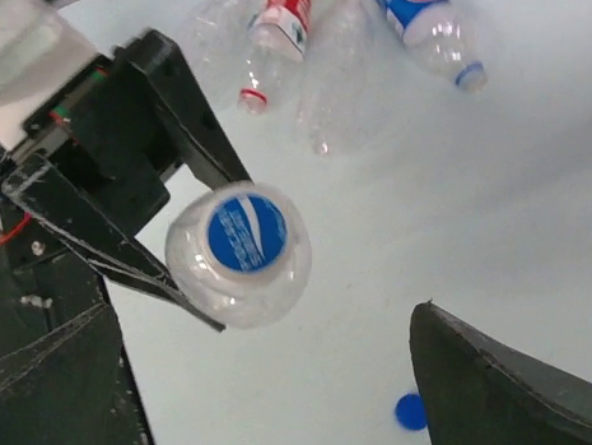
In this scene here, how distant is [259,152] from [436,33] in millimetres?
222

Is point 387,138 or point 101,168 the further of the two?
point 387,138

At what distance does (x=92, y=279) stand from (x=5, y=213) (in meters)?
0.135

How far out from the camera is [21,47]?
0.187 meters

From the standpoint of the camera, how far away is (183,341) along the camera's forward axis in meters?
0.509

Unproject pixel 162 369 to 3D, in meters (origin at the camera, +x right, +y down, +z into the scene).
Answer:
(-0.125, 0.137, 0.499)

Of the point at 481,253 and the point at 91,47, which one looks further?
the point at 481,253

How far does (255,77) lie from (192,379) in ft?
1.084

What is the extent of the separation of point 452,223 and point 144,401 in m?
0.334

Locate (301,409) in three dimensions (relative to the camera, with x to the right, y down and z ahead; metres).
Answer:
(0.004, 0.163, 0.472)

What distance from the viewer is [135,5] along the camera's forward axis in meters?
0.709

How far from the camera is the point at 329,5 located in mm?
653

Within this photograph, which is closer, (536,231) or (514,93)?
(536,231)

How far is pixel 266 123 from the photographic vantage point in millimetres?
608

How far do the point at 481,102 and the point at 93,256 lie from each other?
1.517 feet

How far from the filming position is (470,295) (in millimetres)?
503

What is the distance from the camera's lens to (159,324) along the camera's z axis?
0.519 metres

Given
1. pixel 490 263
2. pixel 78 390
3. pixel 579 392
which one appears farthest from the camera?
pixel 490 263

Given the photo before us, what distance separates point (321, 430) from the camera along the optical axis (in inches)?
18.22

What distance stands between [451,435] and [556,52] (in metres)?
0.601

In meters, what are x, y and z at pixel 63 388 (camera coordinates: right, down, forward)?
(-0.046, 0.033, 0.105)

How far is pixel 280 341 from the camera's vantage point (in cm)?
50.1

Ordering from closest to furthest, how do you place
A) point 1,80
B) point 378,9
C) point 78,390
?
1. point 78,390
2. point 1,80
3. point 378,9
